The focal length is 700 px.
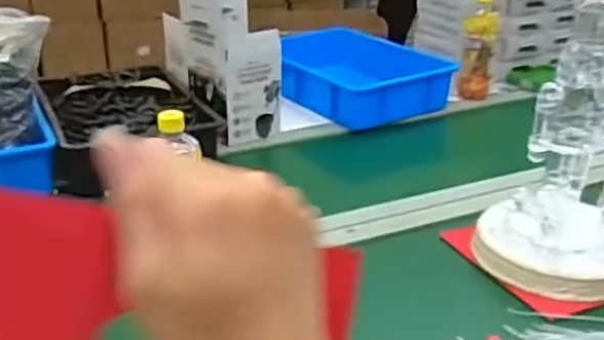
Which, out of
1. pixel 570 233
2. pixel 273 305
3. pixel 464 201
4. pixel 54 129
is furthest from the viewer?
pixel 54 129

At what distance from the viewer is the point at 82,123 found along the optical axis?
1172 mm

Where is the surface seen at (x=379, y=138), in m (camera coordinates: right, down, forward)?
(0.158, -0.064, 1.472)

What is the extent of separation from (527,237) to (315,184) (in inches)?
24.70

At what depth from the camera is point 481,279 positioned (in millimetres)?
997

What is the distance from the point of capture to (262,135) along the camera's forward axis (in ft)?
4.42

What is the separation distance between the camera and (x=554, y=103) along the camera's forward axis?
87.3cm

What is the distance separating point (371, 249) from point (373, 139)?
47.0cm

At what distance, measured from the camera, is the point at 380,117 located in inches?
54.99

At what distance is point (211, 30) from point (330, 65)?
19.03 inches

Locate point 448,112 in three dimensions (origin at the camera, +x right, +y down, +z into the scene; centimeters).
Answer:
(29.5, -11.5, 146.5)

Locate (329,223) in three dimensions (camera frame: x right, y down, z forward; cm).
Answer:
(3.8, 7.8, 101.5)

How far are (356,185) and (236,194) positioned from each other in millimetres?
1231

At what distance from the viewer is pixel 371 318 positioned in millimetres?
1060

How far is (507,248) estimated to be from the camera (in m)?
0.92

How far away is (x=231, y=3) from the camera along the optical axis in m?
1.38

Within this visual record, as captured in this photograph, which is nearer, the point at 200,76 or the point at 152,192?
the point at 152,192

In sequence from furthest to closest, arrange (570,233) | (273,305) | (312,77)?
(312,77)
(570,233)
(273,305)

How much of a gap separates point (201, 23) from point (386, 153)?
0.47 meters

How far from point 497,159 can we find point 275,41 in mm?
535

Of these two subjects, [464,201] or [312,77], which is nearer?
[464,201]

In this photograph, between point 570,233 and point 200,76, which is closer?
point 570,233

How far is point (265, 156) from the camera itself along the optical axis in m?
1.39
